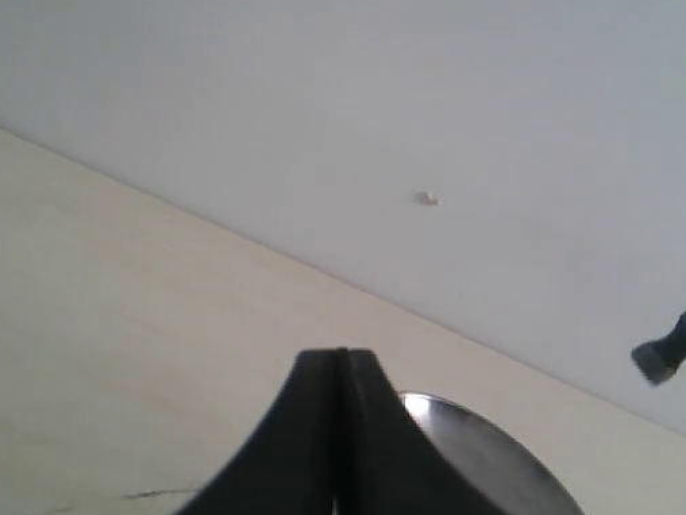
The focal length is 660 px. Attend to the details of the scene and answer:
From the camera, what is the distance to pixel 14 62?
60.0 centimetres

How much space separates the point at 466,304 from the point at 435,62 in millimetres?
263

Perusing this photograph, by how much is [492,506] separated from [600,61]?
0.573m

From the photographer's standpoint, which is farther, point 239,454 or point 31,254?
point 31,254

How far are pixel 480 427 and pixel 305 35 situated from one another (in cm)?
36.4

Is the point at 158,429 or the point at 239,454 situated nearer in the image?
the point at 239,454

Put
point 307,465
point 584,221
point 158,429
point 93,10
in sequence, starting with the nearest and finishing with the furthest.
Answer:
point 307,465
point 158,429
point 93,10
point 584,221

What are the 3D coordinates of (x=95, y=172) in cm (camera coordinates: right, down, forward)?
(-24.6, -8.5, 65.6)

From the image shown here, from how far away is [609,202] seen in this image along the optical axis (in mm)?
642

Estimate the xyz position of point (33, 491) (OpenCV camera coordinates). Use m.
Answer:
(-0.155, 0.116, 0.340)

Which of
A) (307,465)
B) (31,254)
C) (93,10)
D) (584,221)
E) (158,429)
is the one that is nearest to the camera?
(307,465)

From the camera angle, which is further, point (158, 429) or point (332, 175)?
point (332, 175)

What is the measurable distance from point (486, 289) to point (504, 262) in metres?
0.037

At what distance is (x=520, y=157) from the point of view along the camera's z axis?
2.043ft

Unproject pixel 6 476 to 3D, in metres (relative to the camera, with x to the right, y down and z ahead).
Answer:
(-0.168, 0.109, 0.340)

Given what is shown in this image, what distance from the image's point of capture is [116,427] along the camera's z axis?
1.310ft

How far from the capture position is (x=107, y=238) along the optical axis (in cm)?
56.5

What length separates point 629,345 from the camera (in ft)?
2.374

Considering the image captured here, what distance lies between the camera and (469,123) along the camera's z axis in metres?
0.607

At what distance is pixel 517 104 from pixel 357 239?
0.204 meters

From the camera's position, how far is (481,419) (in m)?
0.567

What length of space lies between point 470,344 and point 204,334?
0.324 m

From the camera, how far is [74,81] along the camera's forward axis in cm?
60.5
